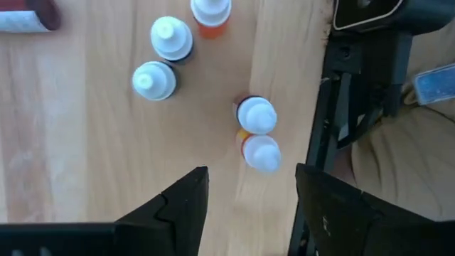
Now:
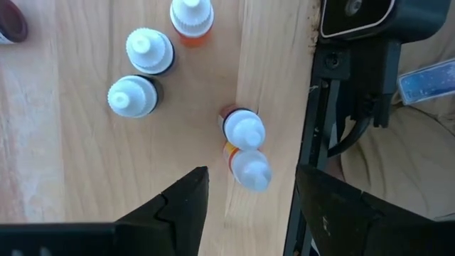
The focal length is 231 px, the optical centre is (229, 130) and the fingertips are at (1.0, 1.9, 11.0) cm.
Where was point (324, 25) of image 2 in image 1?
[337, 17]
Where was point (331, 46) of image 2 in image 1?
[343, 39]
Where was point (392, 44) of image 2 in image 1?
[403, 36]
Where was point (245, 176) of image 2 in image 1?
[257, 159]
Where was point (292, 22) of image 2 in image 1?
[306, 15]
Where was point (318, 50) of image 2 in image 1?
[331, 43]
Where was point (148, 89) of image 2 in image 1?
[169, 74]
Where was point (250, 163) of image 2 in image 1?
[262, 147]
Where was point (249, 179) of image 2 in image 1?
[260, 162]
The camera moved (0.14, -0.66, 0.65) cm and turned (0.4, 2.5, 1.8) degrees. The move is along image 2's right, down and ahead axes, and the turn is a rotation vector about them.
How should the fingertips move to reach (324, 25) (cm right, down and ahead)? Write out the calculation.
In image 1: (337, 17)
Lens distortion: small
Without the rotation = (337, 17) rotated by (-0.4, -2.5, -1.8) degrees = (321, 18)
Parallax in y = 18 − 25 = -7 px, too small to triangulate
Estimated depth ≈ 12.0 cm
Right of the camera = (x − centre x) × depth ÷ focal length = (324 − 229) × 12.0 ÷ 231 = 4.9 cm
Down from the camera = (y − centre y) × depth ÷ focal length = (25 − 130) × 12.0 ÷ 231 = -5.5 cm
Offset = (right, down, depth) − fingertips = (4.9, -5.5, 12.0) − (1.0, 1.9, 11.0) = (3.9, -7.4, 1.0) cm
If I closed now, would that point be between the fingertips? no
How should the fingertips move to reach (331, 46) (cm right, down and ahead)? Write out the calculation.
In image 1: (343, 39)
Lens distortion: small
Without the rotation = (343, 39) rotated by (-0.4, -2.5, -1.8) degrees = (328, 39)
Parallax in y = 39 − 46 = -7 px, too small to triangulate
Estimated depth ≈ 12.9 cm
Right of the camera = (x − centre x) × depth ÷ focal length = (331 − 229) × 12.9 ÷ 231 = 5.7 cm
Down from the camera = (y − centre y) × depth ÷ focal length = (46 − 130) × 12.9 ÷ 231 = -4.7 cm
Offset = (right, down, depth) − fingertips = (5.7, -4.7, 12.9) − (1.0, 1.9, 11.0) = (4.7, -6.6, 1.9) cm
If I closed now, would that point be between the fingertips? no
